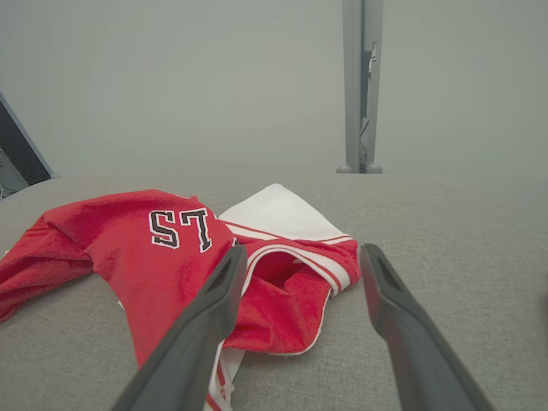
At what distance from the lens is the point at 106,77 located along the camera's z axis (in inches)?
30.09

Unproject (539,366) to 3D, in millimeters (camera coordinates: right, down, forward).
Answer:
(170, 103, 153)

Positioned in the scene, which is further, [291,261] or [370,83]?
[370,83]

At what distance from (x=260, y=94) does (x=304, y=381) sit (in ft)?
2.07

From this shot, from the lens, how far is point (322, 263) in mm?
209

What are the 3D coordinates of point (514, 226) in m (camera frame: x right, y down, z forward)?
(0.247, 0.020, 0.264)

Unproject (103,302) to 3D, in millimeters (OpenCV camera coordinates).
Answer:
(-158, 90, 266)

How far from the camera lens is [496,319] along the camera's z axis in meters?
0.18

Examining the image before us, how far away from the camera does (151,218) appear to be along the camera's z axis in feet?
0.89

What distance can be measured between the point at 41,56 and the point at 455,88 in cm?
99.7

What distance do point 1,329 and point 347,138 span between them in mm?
664

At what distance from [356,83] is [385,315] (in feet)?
2.08

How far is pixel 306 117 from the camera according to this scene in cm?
68.2

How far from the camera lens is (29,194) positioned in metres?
0.55

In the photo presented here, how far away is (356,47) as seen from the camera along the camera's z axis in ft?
1.90

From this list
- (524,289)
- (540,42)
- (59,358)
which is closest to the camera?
(524,289)

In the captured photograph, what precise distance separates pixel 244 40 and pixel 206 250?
55.6 cm

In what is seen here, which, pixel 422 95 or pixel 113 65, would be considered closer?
pixel 422 95

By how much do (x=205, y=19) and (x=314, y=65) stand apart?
0.25 metres

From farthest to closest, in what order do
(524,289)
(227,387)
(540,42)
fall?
(540,42)
(524,289)
(227,387)

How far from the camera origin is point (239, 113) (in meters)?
0.72

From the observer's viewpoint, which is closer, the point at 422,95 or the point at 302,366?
the point at 302,366

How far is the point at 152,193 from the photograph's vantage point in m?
0.30
